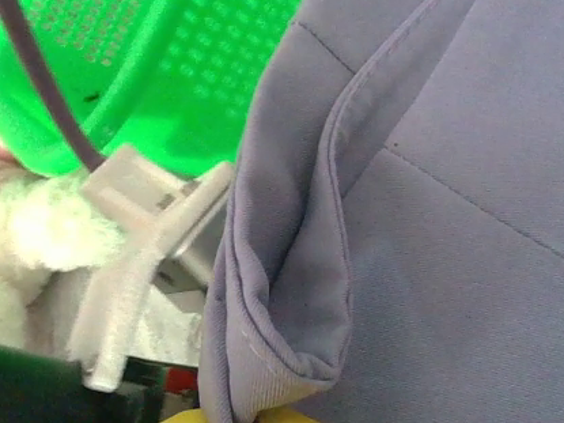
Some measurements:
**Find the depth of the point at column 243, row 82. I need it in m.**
The depth is 0.251 metres.

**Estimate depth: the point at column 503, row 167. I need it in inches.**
Close to 5.6 inches.

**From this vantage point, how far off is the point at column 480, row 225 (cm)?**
Looks like 13.8 centimetres.

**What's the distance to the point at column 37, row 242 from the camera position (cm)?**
32.0 centimetres or so.

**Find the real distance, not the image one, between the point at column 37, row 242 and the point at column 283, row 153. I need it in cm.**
My estimate is 25.8 centimetres.

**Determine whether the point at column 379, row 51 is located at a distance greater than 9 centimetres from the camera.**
yes

